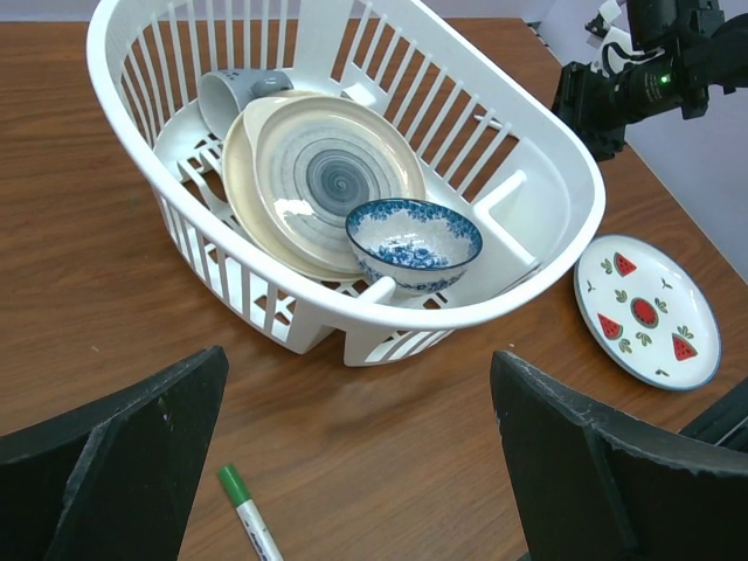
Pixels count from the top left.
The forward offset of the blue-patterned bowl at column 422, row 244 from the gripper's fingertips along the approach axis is 0.245m.
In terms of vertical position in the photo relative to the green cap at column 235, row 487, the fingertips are further up.
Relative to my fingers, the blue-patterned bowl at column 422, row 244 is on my right.
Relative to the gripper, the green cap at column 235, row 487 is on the left.
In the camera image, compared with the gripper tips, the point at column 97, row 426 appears lower.
